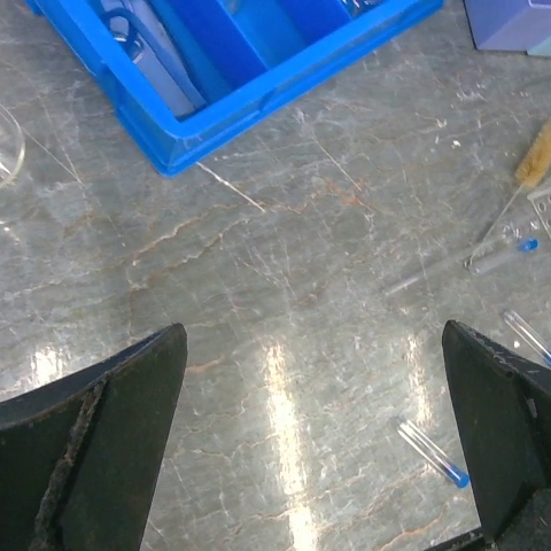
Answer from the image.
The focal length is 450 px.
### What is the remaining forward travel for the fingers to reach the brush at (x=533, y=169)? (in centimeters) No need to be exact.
29 centimeters

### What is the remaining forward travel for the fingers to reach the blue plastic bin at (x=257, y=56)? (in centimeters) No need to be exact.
22 centimeters

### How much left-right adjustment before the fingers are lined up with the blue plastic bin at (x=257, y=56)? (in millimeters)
Left by 38 millimeters

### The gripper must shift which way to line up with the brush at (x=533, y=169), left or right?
Right

